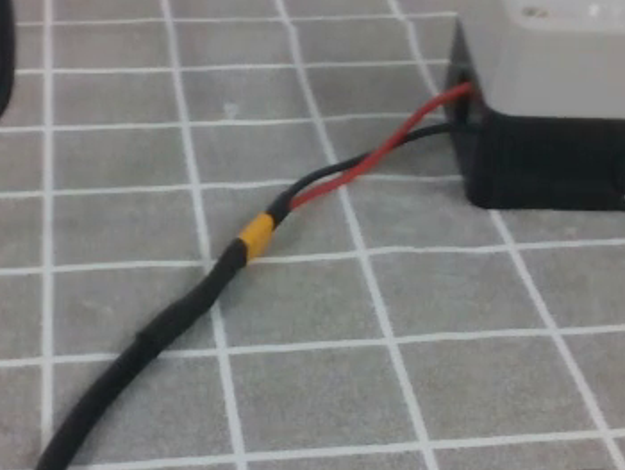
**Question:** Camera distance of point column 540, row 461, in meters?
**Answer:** About 0.281 m from the camera.

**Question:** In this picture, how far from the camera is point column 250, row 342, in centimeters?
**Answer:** That's 30.8 cm.

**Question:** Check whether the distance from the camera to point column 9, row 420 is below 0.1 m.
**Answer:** no

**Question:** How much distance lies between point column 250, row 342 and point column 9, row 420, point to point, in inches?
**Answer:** Looks like 2.8 in.

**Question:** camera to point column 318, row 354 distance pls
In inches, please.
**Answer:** That's 12.1 in.

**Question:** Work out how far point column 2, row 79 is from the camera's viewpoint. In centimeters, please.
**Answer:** It's roughly 34.1 cm from the lens.

